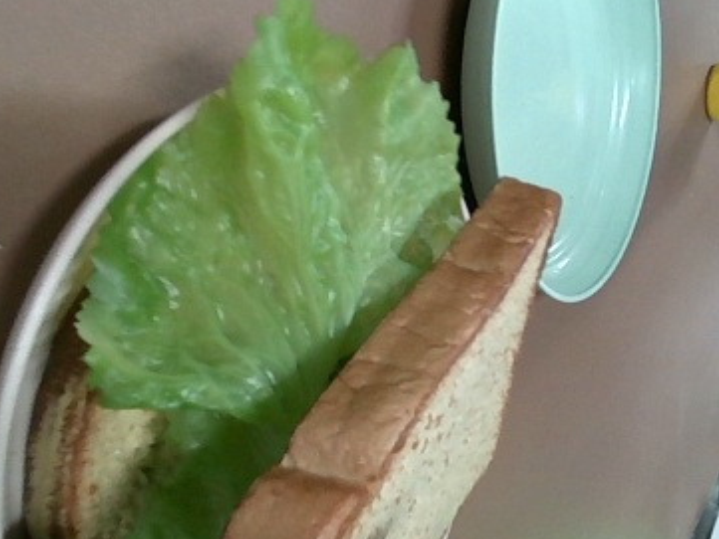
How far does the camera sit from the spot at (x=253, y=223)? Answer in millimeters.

169 mm

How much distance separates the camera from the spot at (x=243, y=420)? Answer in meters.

0.173 m

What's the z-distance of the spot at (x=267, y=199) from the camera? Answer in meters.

0.166 m

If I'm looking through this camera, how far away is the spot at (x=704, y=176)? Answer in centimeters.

65.9 cm

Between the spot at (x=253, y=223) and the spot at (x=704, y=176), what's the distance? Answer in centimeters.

58.7 cm

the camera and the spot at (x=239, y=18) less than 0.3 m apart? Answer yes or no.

yes

